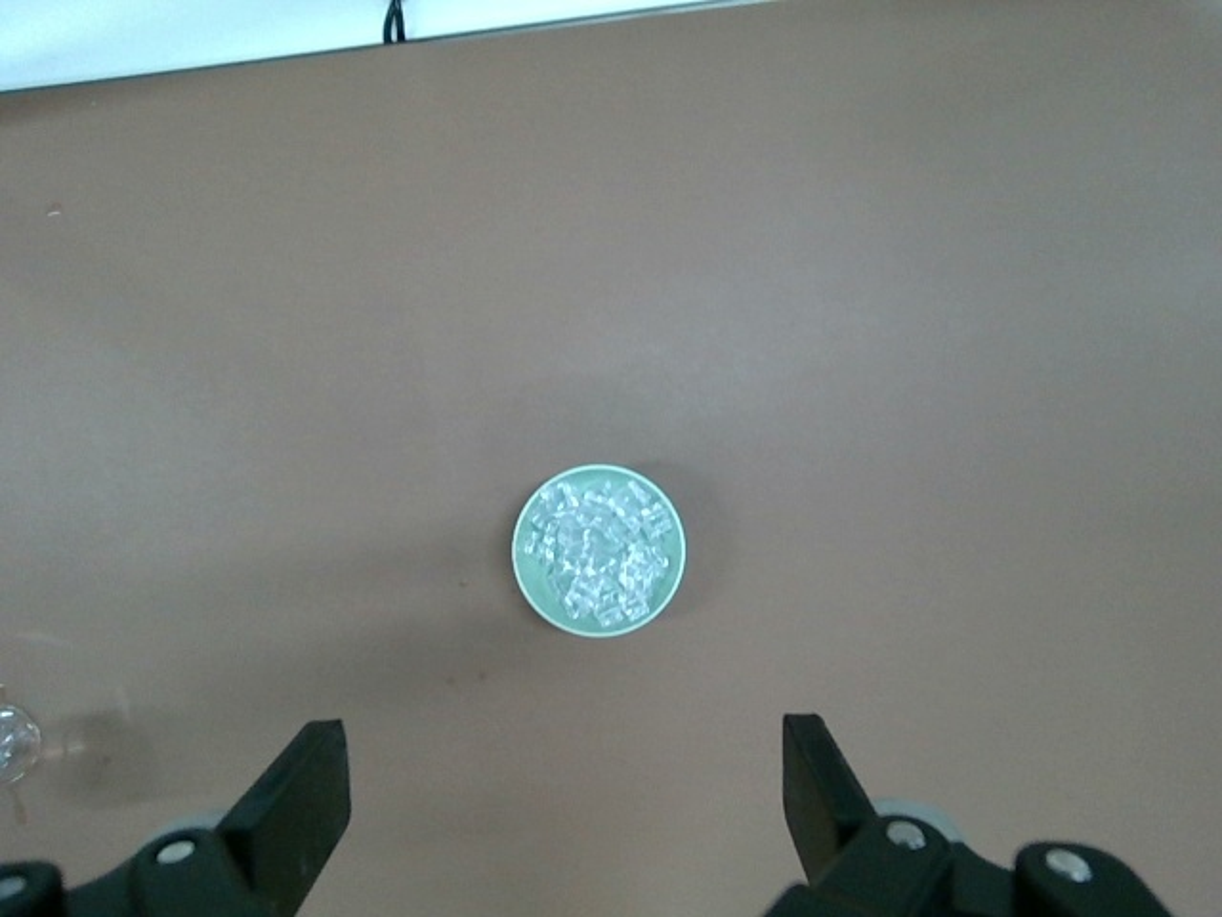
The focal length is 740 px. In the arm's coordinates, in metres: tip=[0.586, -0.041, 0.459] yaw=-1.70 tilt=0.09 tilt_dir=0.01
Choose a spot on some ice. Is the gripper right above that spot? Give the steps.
Ice: pixel (602, 551)
Going straight down, the gripper lands at: (603, 523)
Offset right in the image ≈ -0.002 m
Offset up in the image ≈ -0.022 m
Image right, in the arm's axes = (cos(yaw), sin(yaw)) = (cos(-1.70), sin(-1.70)) = (-0.129, -0.992)
Image up, in the arm's axes = (-sin(yaw), cos(yaw)) = (0.992, -0.129)
Move = offset right × image right + offset up × image up = -0.002 × (-0.129, -0.992) + (-0.022) × (0.992, -0.129) = (-0.022, 0.005) m
Goal = tip + move = (0.586, -0.041) + (-0.022, 0.005) = (0.564, -0.036) m
Length of the move = √((-0.022)² + 0.005²) = 0.023 m
Lined up (within 0.02 m)? 0.023 ≥ 0.02, so no
